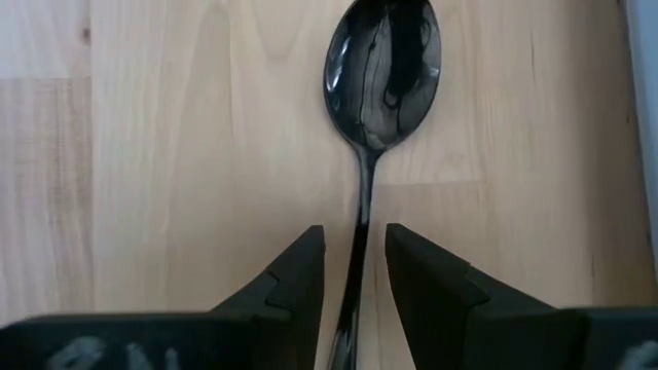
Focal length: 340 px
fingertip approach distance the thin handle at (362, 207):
11 mm
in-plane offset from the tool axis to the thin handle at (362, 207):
1 mm right, then 7 mm up
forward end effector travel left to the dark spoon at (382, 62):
23 mm
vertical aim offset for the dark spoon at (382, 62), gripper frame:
54 mm up
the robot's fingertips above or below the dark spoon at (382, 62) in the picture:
below
